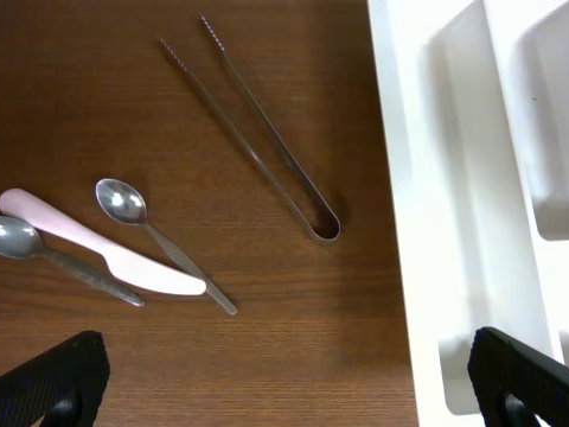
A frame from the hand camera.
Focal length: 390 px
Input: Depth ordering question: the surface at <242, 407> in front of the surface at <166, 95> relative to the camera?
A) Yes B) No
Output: A) Yes
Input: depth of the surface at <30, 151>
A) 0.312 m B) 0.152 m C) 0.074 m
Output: A) 0.312 m
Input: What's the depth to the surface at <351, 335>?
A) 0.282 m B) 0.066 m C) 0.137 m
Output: A) 0.282 m
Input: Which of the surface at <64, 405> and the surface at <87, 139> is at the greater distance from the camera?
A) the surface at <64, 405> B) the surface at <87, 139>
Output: B) the surface at <87, 139>
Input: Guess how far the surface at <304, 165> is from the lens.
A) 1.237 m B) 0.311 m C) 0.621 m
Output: B) 0.311 m
